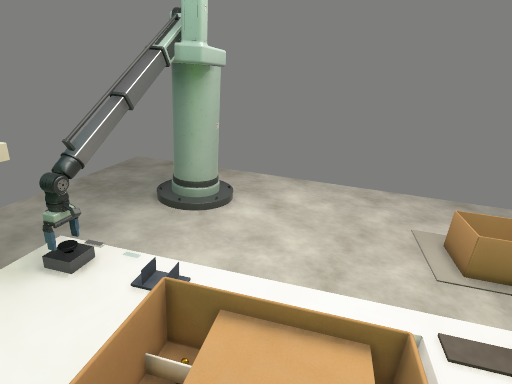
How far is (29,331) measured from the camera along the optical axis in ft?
2.83

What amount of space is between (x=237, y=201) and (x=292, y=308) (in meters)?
1.26

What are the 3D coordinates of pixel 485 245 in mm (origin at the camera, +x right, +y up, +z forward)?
(935, -218, 1253)

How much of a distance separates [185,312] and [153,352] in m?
0.12

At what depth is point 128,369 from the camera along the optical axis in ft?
2.20

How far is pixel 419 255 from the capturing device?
1.48m

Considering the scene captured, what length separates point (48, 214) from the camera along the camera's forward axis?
1.04 m

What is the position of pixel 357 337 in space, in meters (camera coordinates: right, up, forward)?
(0.230, -0.330, 0.698)

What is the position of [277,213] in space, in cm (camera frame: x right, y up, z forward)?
(12.7, -12.7, 181.2)

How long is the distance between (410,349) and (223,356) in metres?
0.39

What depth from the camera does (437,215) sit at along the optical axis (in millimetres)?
1964

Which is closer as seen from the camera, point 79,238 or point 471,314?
point 471,314

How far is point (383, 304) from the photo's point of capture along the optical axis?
3.536 ft

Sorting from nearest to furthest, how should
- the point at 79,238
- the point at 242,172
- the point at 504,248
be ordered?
the point at 504,248, the point at 79,238, the point at 242,172

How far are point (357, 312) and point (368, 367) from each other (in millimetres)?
404

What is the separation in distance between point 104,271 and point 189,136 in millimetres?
858

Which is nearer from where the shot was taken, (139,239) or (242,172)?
(139,239)

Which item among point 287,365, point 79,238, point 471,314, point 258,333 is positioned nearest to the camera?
point 287,365

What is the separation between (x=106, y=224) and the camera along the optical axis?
1.54 metres

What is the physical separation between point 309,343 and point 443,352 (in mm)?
496

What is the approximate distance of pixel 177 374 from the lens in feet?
2.39

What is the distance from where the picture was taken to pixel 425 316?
1.04 metres

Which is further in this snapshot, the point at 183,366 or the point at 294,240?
the point at 294,240
